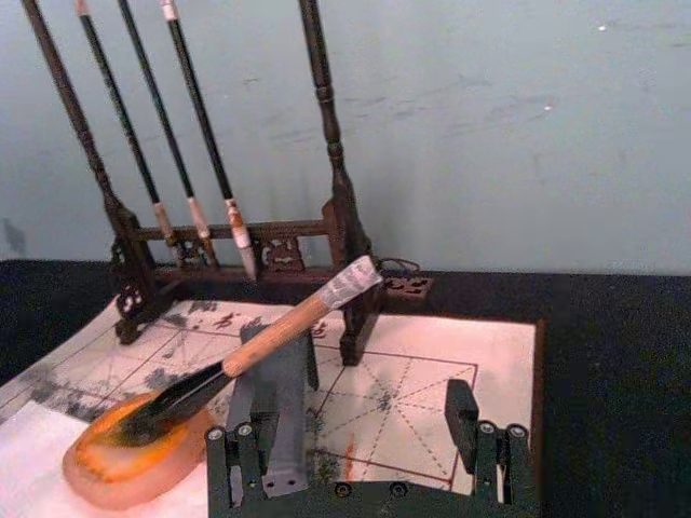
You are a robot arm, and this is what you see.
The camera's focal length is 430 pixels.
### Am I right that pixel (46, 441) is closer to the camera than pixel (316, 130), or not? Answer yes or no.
yes

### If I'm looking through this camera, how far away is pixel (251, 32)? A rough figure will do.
approx. 410mm

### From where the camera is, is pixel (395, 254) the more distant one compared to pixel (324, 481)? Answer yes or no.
yes

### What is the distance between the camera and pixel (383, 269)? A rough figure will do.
approx. 480mm

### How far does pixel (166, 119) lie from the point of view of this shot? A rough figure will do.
approx. 341mm

